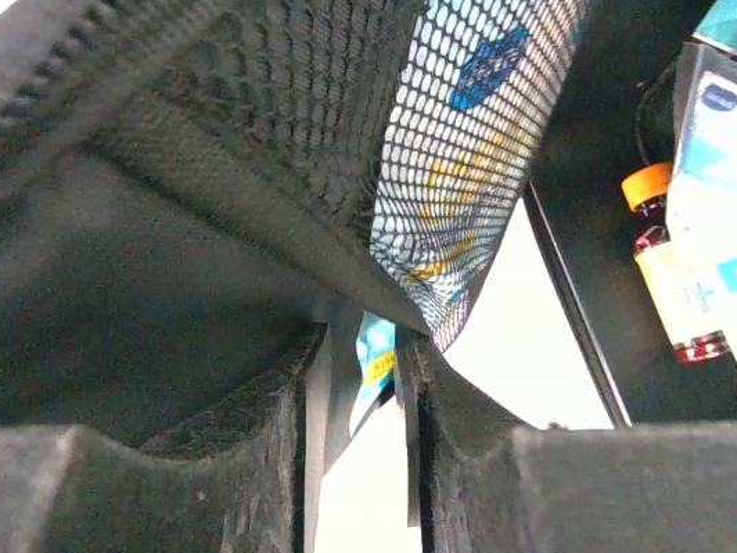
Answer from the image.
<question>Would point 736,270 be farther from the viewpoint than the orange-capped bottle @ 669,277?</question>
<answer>No.</answer>
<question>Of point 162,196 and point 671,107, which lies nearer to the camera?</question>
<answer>Point 162,196 is nearer.</answer>
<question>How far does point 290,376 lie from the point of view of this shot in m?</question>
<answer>Roughly 0.103 meters from the viewpoint.</answer>
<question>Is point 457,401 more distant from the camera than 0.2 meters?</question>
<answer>No.</answer>
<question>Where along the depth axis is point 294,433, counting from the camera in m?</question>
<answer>About 0.095 meters from the camera.</answer>
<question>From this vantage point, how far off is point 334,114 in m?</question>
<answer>Looks like 0.104 meters.</answer>
